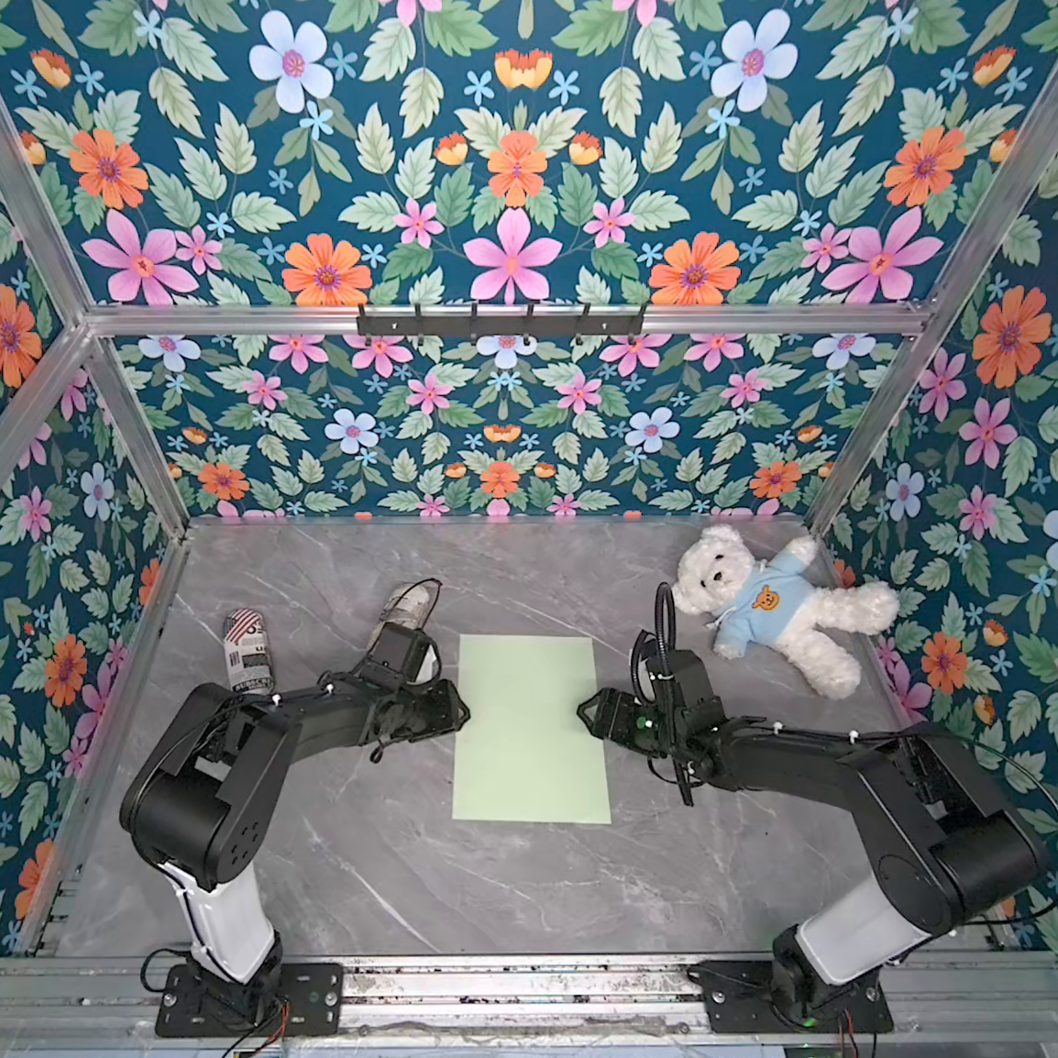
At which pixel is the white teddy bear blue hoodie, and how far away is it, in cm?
(748, 598), 102.5 cm
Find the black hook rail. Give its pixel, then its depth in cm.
(417, 325), 93.6 cm
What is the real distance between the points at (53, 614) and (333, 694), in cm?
52.3
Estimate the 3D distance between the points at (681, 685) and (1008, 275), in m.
0.68
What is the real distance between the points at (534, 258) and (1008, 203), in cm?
57.5
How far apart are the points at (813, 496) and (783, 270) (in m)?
0.46
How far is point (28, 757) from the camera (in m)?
0.87
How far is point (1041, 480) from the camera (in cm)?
79.8
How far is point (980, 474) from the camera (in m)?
0.88
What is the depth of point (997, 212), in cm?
82.4
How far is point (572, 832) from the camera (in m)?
0.88
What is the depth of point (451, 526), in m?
1.23
